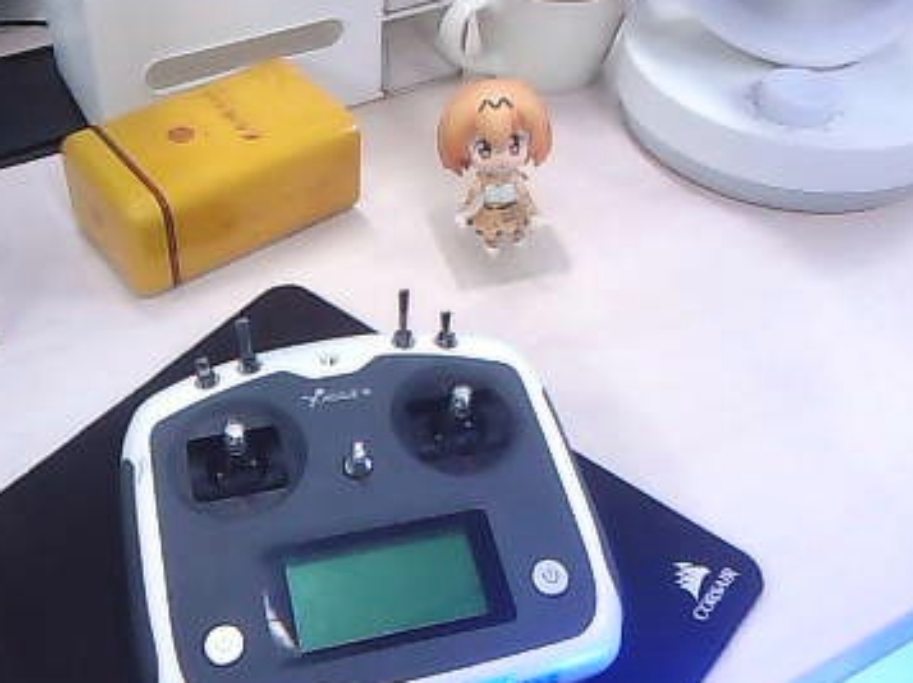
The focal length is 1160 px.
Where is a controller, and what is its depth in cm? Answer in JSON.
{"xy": [366, 556], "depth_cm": 42.1}
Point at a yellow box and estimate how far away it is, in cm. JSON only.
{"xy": [203, 177], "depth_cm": 57.0}
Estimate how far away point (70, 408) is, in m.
0.538
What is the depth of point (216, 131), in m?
0.597
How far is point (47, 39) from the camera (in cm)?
76.2
